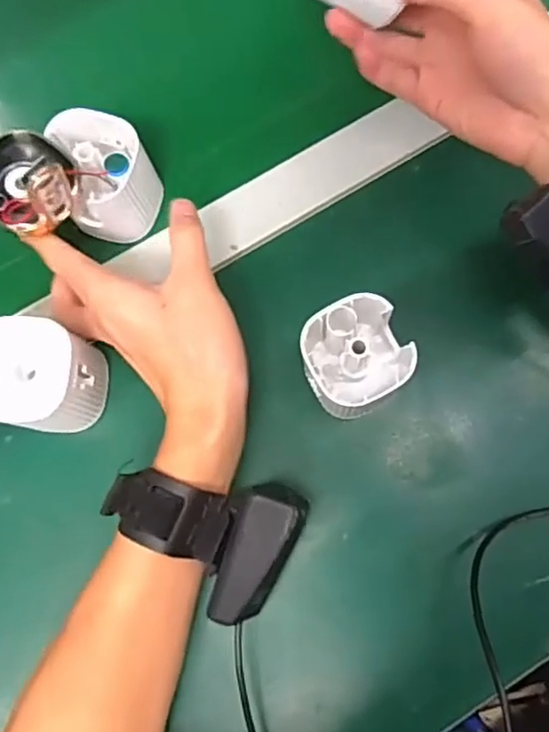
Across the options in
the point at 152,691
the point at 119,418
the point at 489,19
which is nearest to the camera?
the point at 489,19

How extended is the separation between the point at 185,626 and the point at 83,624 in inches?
1.99

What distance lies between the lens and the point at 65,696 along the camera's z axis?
0.305 m

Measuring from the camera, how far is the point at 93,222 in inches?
15.59

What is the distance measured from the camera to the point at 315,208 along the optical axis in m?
0.407

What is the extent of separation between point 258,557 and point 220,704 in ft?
0.395

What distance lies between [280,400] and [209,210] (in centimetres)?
13.2

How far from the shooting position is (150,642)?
1.032 ft

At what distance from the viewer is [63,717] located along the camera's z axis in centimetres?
30.2

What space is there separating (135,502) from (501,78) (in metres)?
0.271

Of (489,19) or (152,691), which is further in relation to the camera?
(152,691)

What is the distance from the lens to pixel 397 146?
0.409 m

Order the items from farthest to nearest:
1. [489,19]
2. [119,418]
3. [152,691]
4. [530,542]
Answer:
[119,418] → [530,542] → [152,691] → [489,19]

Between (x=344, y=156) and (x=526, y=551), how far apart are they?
0.272 m

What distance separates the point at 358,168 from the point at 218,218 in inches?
3.82

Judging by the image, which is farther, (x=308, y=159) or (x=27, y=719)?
(x=308, y=159)

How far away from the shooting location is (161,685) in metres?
0.322

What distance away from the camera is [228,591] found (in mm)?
313

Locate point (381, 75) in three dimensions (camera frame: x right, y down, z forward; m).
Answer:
(0.059, -0.160, 0.340)

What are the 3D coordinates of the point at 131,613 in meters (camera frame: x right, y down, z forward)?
(-0.067, 0.118, 0.311)

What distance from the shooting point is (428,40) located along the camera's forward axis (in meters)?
0.348

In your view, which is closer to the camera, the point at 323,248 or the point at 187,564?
the point at 187,564

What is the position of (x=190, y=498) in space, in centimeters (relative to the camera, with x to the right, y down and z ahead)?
(-4.0, 6.5, 31.6)
